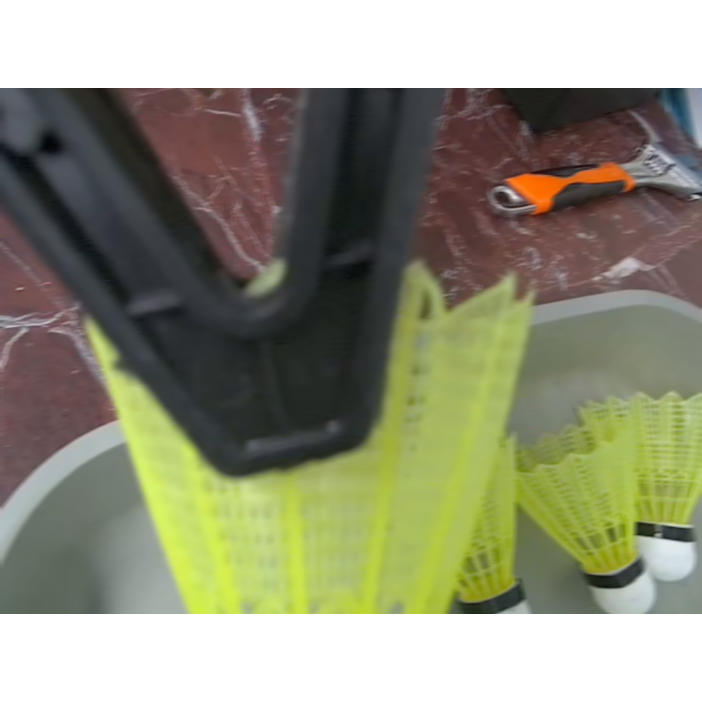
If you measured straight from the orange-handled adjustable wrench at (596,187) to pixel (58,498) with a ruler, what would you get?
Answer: Close to 15.0 inches.
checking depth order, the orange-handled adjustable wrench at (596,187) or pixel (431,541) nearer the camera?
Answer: Pixel (431,541) is closer to the camera.
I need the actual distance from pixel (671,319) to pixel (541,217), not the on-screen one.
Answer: I'd say 5.0 inches.
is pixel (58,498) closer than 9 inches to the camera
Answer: Yes.
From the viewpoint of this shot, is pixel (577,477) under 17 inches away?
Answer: Yes.
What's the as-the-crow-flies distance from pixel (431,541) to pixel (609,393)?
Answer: Just about 11.3 inches.
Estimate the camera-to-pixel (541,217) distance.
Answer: I'd estimate 15.4 inches.
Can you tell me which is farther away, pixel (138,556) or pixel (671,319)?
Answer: Pixel (671,319) sits farther back.
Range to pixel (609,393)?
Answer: It's roughly 12.6 inches from the lens.
